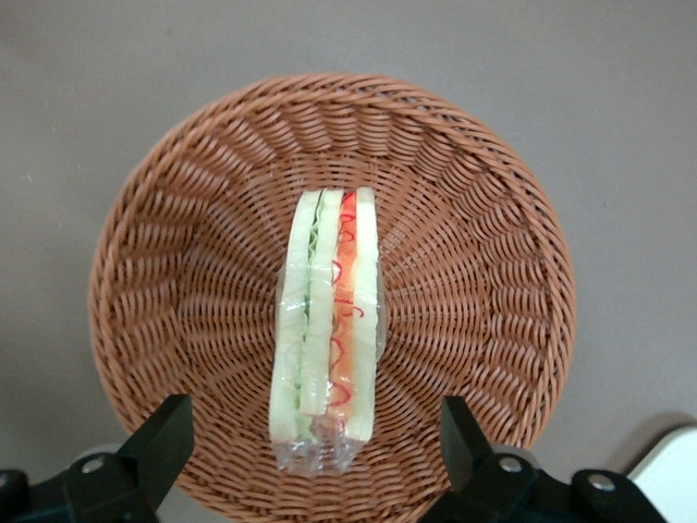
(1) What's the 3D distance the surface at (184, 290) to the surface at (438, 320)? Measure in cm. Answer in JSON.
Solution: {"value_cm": 17.8}
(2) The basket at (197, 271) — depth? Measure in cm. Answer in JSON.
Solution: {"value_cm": 29.2}
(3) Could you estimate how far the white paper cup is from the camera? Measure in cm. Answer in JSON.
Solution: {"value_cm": null}
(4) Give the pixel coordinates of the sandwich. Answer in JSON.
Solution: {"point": [327, 327]}
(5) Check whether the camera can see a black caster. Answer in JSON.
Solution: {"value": false}
